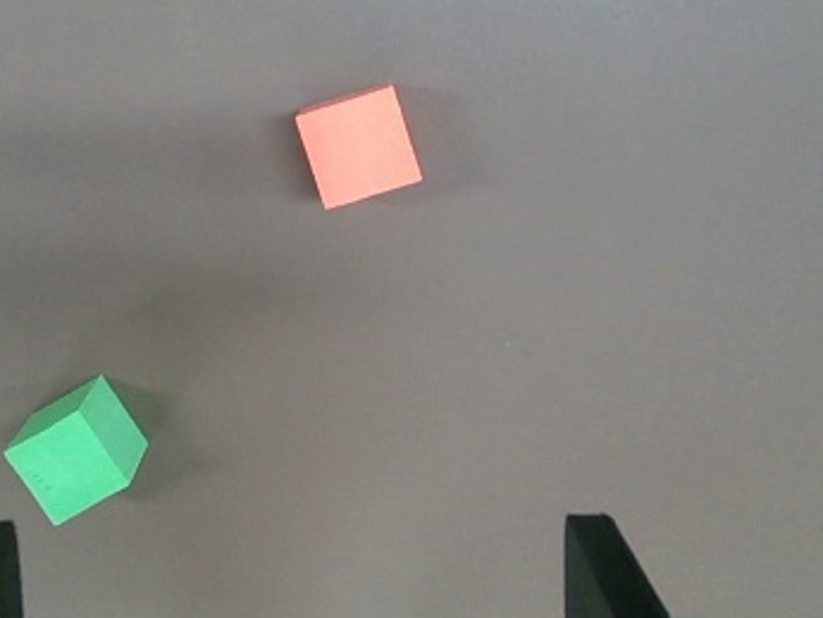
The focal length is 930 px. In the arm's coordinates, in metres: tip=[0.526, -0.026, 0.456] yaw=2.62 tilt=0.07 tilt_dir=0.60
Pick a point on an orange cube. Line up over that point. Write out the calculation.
Orange cube: at (356, 139)
Going straight down, the gripper lands at: (350, 175)
Gap right in the picture: about 0.004 m
Gap up in the picture: about 0.022 m
Picture right, in the arm's axes = (cos(yaw), sin(yaw)) = (cos(2.62), sin(2.62)) = (-0.867, 0.498)
Picture up, in the arm's axes = (-sin(yaw), cos(yaw)) = (-0.498, -0.867)
Move = gap right * picture right + gap up * picture up = 0.004 * (-0.867, 0.498) + 0.022 * (-0.498, -0.867) = (-0.014, -0.017) m
New position = tip + move = (0.526, -0.026) + (-0.014, -0.017) = (0.512, -0.043) m
Length of the move = sqrt((-0.014)^2 + (-0.017)^2) = 0.022 m
Lined up before moving (within 0.02 m)? 0.022 >= 0.02, so no
